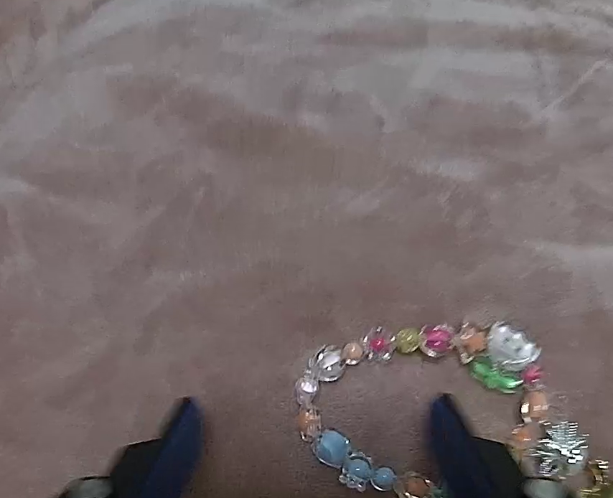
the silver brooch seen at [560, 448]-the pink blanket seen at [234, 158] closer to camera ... the silver brooch
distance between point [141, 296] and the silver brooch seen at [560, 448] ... 15.5 cm
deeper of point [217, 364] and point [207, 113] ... point [207, 113]
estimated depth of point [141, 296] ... 15.2 cm
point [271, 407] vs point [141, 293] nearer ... point [271, 407]
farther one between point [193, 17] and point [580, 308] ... point [193, 17]
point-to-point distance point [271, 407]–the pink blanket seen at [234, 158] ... 11.2 cm
